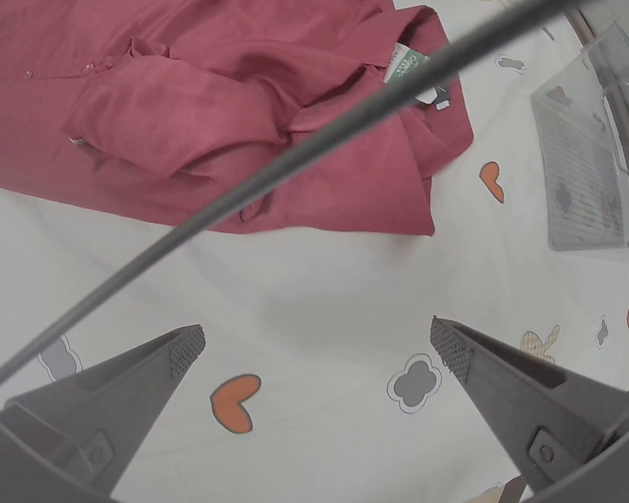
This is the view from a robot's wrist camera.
The distance between the lens and the spot at pixel (166, 49) is 15.0 centimeters.
The camera is separated from the spot at pixel (395, 17) by 16.0 centimeters.
Of the spot at pixel (263, 430) and the spot at pixel (508, 340), the more remote from the camera is the spot at pixel (508, 340).
Seen from the camera, the spot at pixel (218, 340) lies at a depth of 16.4 centimeters.
The direct distance between the spot at pixel (263, 430) and the spot at pixel (397, 34) works out to 32.2 centimeters.
The spot at pixel (350, 381) is at a depth of 17.8 centimeters.
